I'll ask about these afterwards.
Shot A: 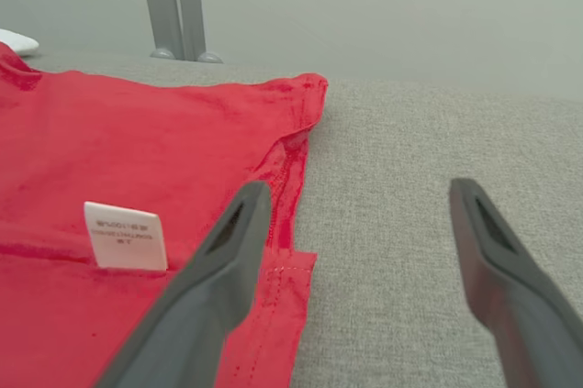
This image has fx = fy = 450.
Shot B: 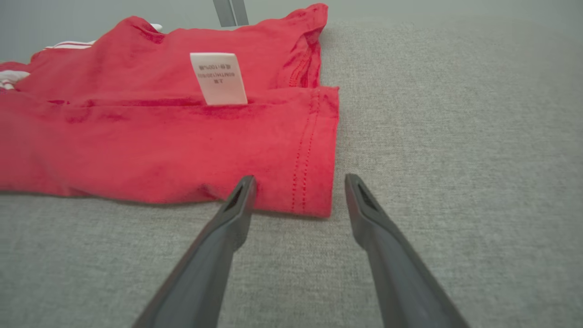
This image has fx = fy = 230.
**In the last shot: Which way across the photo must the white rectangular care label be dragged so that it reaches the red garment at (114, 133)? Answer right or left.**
left

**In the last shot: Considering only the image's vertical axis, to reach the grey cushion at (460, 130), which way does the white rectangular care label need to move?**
down

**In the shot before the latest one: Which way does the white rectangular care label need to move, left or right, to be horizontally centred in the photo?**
right

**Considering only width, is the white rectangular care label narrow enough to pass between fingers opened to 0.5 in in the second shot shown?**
No

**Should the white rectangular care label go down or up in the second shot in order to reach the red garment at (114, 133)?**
down

